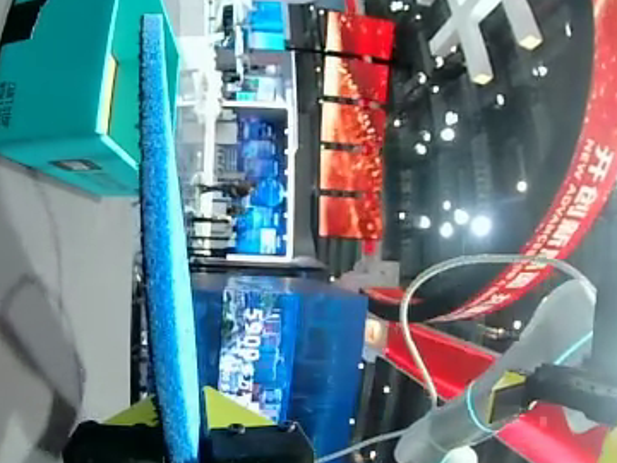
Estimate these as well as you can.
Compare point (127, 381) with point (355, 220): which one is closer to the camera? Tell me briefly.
Point (127, 381) is nearer.
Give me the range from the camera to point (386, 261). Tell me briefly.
Roughly 703 centimetres from the viewpoint.
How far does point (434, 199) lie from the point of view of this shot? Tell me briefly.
Estimated at 611 centimetres.
